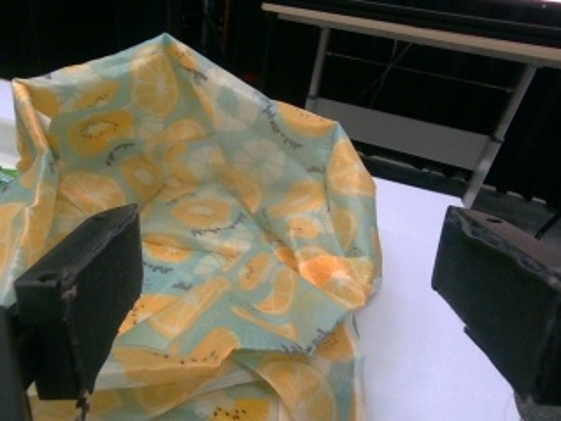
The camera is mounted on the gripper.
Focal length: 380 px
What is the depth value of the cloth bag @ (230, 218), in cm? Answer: 30.0
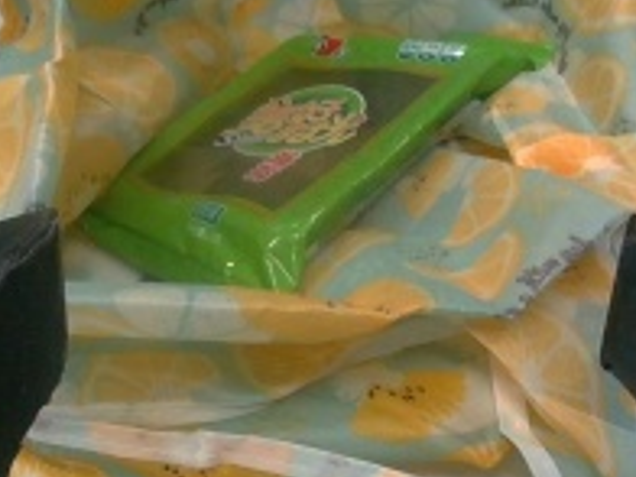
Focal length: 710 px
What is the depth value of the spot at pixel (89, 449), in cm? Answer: 16.3
